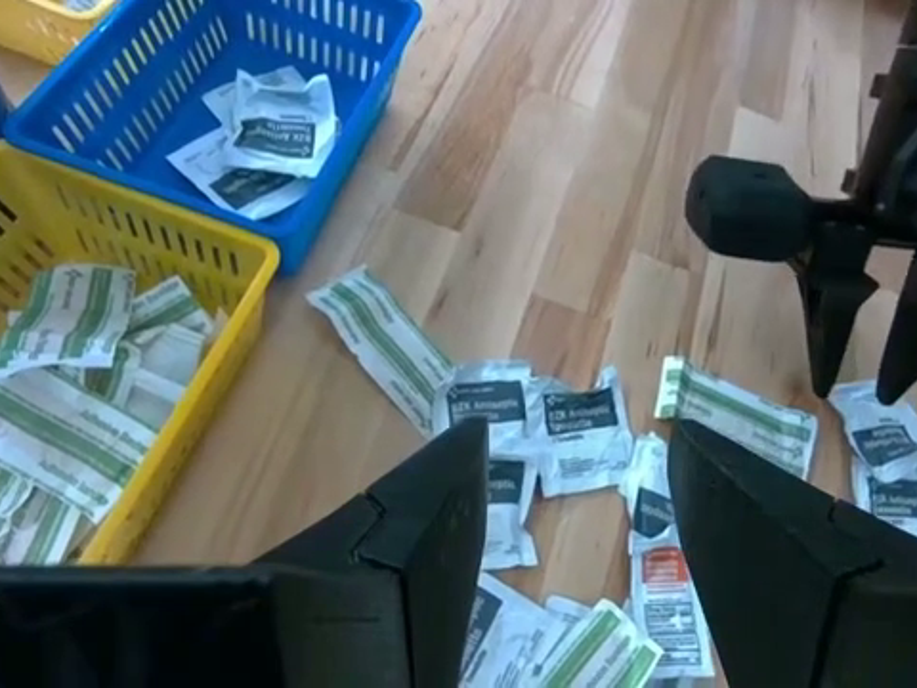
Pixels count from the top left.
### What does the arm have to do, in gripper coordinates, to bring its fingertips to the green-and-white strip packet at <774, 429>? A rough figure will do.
11 cm to the right, 9 cm down, 18 cm forward.

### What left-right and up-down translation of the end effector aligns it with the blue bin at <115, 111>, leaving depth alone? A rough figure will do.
19 cm to the left, 6 cm up.

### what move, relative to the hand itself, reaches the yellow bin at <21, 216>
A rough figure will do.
21 cm to the left, 2 cm up, 15 cm forward.

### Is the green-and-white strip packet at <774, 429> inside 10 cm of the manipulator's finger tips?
Nope.

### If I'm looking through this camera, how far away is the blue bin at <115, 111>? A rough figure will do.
Roughly 27 cm.

